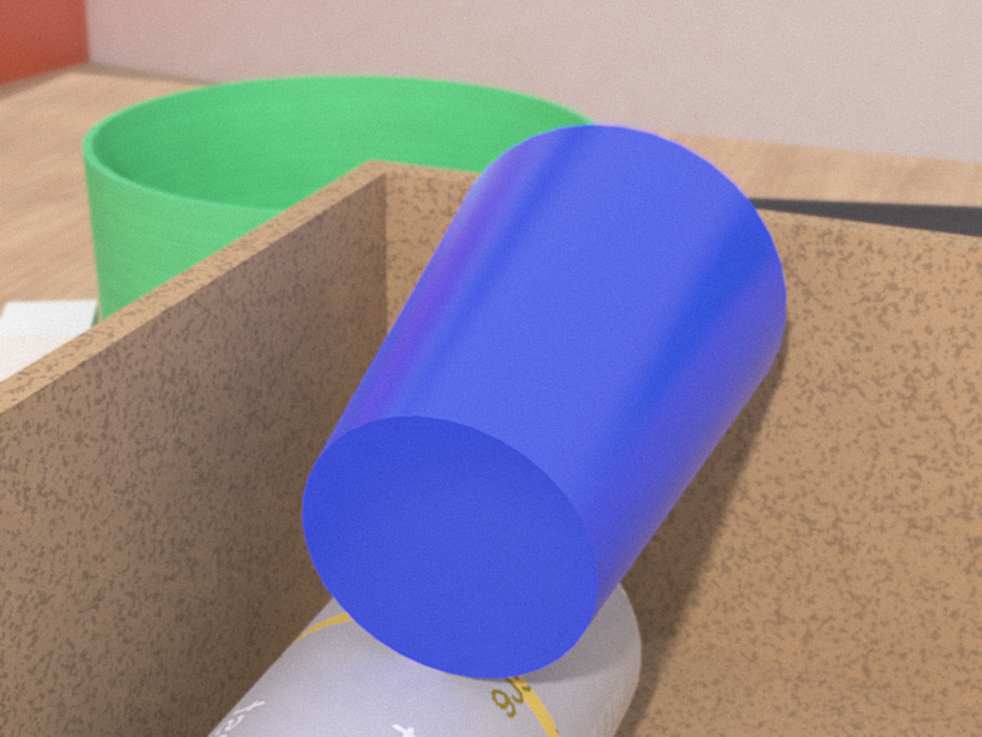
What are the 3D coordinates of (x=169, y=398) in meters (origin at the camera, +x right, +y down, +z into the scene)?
(-0.064, 0.006, 0.317)

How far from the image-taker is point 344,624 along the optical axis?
1.005 ft

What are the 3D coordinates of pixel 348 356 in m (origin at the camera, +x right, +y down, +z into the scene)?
(-0.035, -0.003, 0.395)

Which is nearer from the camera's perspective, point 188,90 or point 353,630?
point 353,630

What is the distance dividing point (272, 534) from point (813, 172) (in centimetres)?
52.9

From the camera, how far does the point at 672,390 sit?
0.29 metres

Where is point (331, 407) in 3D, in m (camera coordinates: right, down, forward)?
(-0.039, 0.009, 0.390)

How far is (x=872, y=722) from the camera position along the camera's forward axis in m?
0.39

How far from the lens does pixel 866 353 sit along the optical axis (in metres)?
0.37

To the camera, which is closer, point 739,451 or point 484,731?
point 484,731

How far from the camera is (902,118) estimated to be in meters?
3.59

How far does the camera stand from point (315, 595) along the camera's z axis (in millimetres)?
399

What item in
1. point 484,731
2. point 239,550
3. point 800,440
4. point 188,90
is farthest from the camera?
point 188,90

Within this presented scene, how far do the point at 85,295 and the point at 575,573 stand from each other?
1.397 feet

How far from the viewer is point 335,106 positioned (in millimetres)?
602

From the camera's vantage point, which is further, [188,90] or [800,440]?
[188,90]

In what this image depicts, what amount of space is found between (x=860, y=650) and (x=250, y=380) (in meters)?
0.17

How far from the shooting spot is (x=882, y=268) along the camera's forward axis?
14.25 inches

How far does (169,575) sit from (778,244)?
0.16 m

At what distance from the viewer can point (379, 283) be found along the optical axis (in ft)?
1.33

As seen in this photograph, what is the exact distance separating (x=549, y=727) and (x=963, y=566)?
0.13 metres

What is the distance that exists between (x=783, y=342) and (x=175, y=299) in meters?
0.14

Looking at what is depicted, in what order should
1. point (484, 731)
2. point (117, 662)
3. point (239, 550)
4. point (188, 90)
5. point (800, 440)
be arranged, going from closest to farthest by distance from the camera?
point (484, 731)
point (117, 662)
point (239, 550)
point (800, 440)
point (188, 90)
